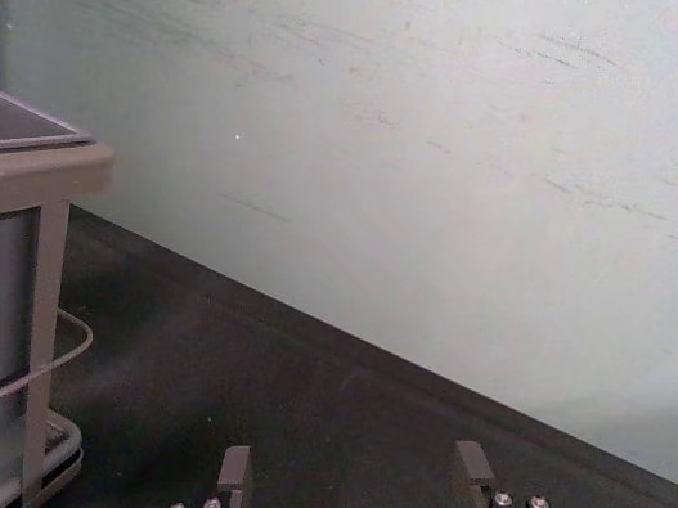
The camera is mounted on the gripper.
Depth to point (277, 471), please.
Roughly 28.2 cm.
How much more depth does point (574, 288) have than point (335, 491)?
Roughly 37.4 cm.
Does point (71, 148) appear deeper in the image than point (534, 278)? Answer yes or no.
No.
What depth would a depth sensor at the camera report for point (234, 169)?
Roughly 72.9 cm.
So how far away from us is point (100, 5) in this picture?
Roughly 70.6 cm.
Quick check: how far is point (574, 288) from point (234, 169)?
Roughly 48.7 cm.
